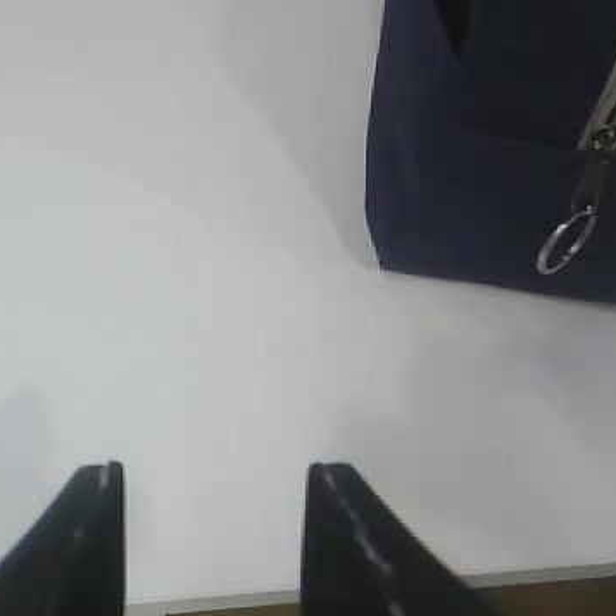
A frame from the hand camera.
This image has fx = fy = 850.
<question>How far should the hand move laterally to line up with the lunch bag at (546,106)?
[a] right 5.0 in
[b] left 5.0 in</question>
<answer>a</answer>
<question>How much distance separates the camera from the lunch bag at (546,106)?
[a] 12.6 in
[b] 22.8 in</question>
<answer>a</answer>
<question>Am I supposed to move up or down in my camera frame to point at the lunch bag at (546,106)?
[a] up
[b] down</question>
<answer>a</answer>
